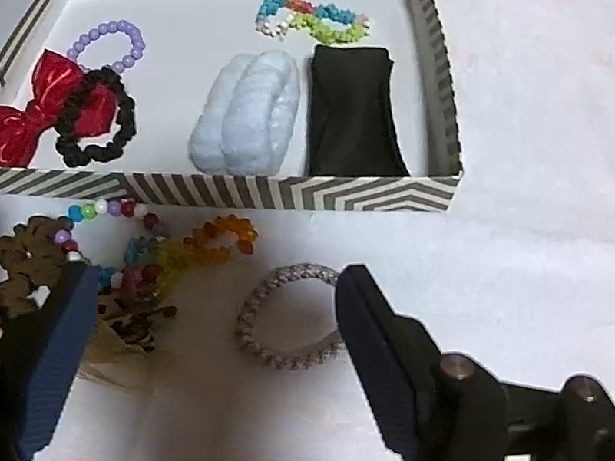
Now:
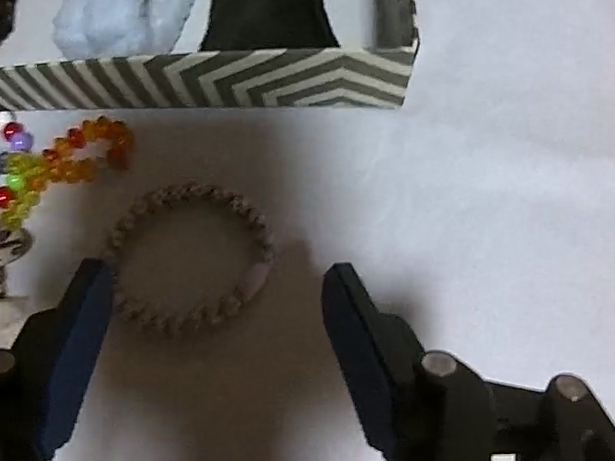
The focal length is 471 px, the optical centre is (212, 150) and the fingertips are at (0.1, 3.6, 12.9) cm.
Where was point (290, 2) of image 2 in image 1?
[374, 140]
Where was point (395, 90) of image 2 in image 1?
[444, 201]
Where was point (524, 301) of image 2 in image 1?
[530, 343]
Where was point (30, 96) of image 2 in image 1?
[173, 195]
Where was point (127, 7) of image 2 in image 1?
[262, 137]
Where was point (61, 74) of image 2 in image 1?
[210, 183]
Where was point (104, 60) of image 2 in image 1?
[249, 177]
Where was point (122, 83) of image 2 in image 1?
[255, 193]
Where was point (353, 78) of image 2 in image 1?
[417, 194]
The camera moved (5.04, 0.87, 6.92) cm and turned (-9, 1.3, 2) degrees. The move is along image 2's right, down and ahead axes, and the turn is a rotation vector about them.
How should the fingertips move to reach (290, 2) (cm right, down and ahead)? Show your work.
Same point in image 1: (374, 140)
Lens distortion: too large to triangulate
Depth by eye ≈ 16.4 cm
Right of the camera ≈ 2.8 cm
Down from the camera ≈ -5.4 cm
Offset = (right, down, depth) - fingertips = (2.8, -5.4, 16.4) - (0.1, 3.6, 12.9) = (2.7, -9.0, 3.5) cm
If I closed now, would that point be between the fingertips? no
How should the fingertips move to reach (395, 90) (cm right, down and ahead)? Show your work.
Same point in image 1: (444, 201)
Lens distortion: too large to triangulate
Depth by eye ≈ 15.7 cm
Right of the camera ≈ 6.5 cm
Down from the camera ≈ -2.1 cm
Offset = (right, down, depth) - fingertips = (6.5, -2.1, 15.7) - (0.1, 3.6, 12.9) = (6.4, -5.7, 2.8) cm
If I closed now, would that point be between the fingertips? no
